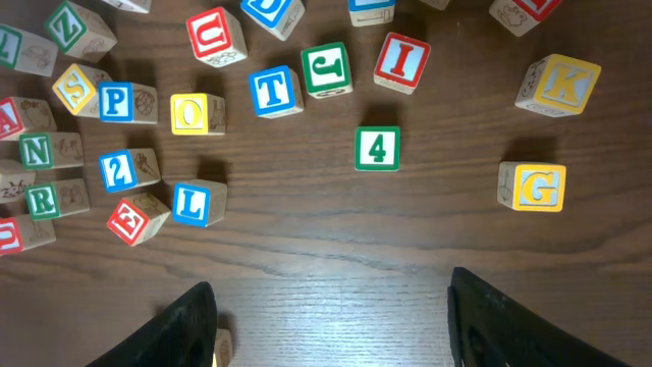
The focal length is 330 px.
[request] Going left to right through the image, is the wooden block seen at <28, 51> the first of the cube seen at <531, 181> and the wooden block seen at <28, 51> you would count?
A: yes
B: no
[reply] A: yes
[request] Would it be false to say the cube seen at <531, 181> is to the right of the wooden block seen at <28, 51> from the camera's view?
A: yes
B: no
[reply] B: no
